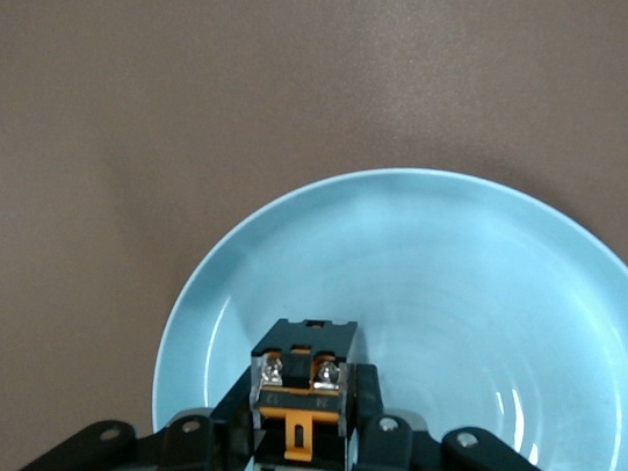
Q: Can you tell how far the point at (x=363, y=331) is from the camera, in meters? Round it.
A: 0.17 meters.
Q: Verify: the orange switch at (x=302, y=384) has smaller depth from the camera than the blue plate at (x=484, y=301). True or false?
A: True.
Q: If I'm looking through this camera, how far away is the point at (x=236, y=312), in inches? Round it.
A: 7 inches.
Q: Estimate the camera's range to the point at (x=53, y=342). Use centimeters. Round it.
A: 21 centimeters.
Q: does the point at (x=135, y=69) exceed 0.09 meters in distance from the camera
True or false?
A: True.
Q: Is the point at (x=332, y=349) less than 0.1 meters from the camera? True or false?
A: False.
